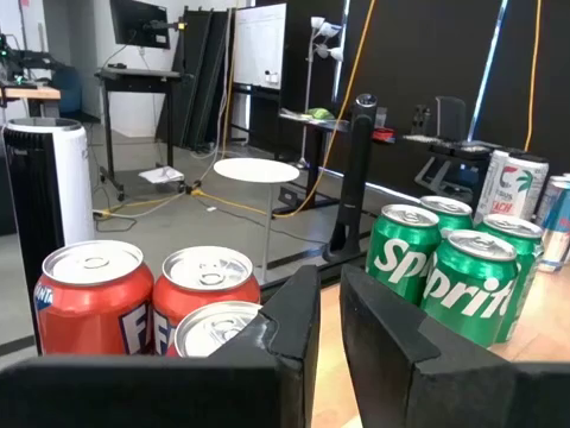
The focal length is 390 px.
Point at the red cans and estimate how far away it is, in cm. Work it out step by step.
Location: (141, 291)
Edges: (33, 297), (150, 297)
Apparent size = 150 - 33 = 117 px
Physical size ≈ 6.6 cm
Depth = focal length × physical size / apparent size = 390 × 6.6 / 117 = 22.0 cm
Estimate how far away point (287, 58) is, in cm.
476.1
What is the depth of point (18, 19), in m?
4.344
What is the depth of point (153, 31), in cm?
313.0
